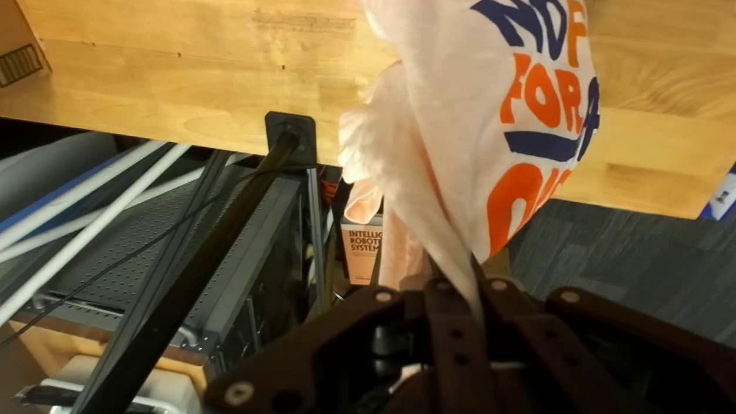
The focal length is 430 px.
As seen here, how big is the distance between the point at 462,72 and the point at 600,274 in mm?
1916

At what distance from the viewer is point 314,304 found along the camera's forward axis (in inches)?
79.52

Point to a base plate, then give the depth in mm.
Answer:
(307,135), 643 mm

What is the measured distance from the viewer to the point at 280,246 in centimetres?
148.1

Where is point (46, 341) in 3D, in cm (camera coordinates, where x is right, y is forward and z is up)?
(-78.8, 105.9, -33.0)

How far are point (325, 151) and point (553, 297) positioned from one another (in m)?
0.56

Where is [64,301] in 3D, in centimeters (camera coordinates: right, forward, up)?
(-75.5, 107.5, -23.7)

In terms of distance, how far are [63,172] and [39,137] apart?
34.3 cm

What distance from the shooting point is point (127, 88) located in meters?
0.67

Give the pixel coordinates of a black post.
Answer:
(196, 274)

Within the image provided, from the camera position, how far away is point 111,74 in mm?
655

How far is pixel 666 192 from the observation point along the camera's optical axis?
584 mm

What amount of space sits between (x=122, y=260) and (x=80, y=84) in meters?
0.63

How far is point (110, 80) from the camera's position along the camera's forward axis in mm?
661

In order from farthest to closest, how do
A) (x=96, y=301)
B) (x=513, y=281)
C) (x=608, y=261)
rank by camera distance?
(x=608, y=261) → (x=96, y=301) → (x=513, y=281)

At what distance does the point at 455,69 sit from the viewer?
0.525 ft

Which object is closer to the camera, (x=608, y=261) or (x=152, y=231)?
(x=152, y=231)

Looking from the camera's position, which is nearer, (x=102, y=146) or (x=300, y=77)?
(x=300, y=77)

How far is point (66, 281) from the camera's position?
111.9cm
